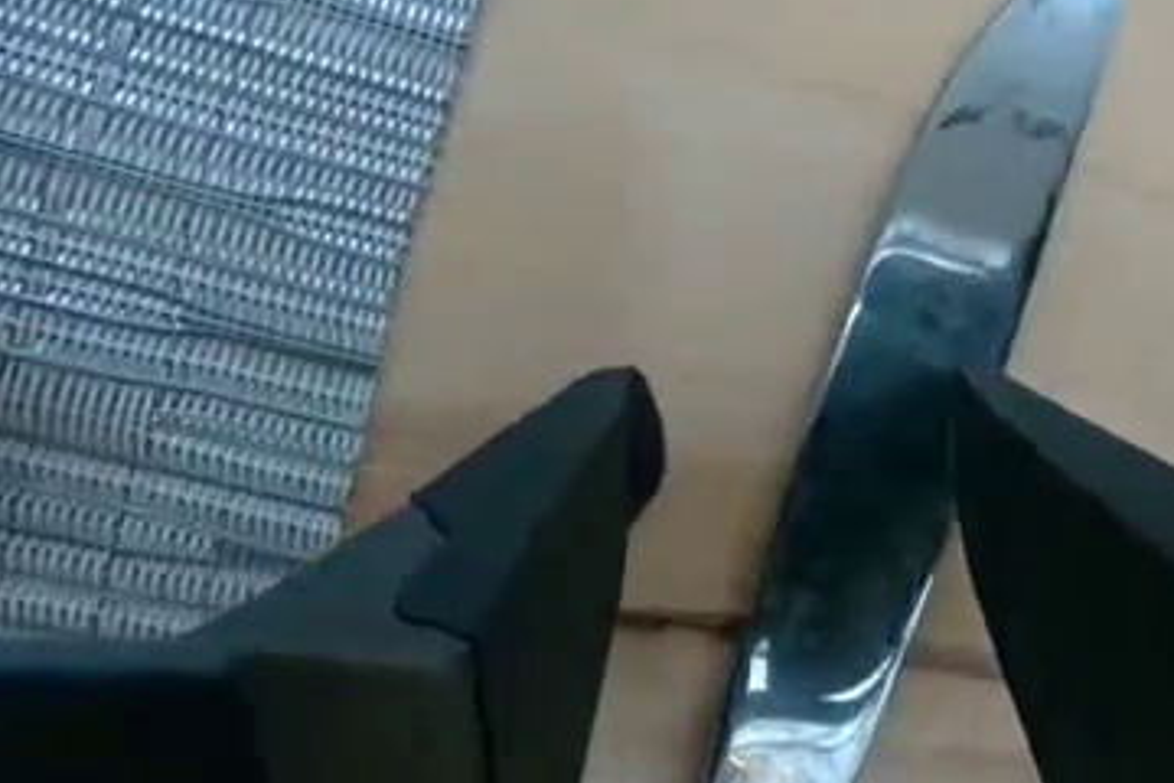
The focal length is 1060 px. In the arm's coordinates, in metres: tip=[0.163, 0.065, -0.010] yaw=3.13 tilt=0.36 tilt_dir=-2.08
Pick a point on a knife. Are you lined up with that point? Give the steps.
Knife: at (937, 367)
Spot straight below the gripper: (819, 428)
Offset right in the image ≈ 0.013 m
Offset up in the image ≈ 0.006 m
Image right, in the arm's axes = (cos(yaw), sin(yaw)) = (cos(3.13), sin(3.13)) = (-1.000, 0.012)
Image up, in the arm's axes = (-sin(yaw), cos(yaw)) = (-0.012, -1.000)
Move = offset right · image right + offset up · image up = 0.013 · (-1.000, 0.012) + 0.006 · (-0.012, -1.000) = (-0.013, -0.006) m
Target = tip + move = (0.163, 0.065) + (-0.013, -0.006) = (0.150, 0.059) m
Length of the move = √((-0.013)² + (-0.006)²) = 0.014 m
Lined up (within 0.02 m)? 0.014 < 0.02, so yes
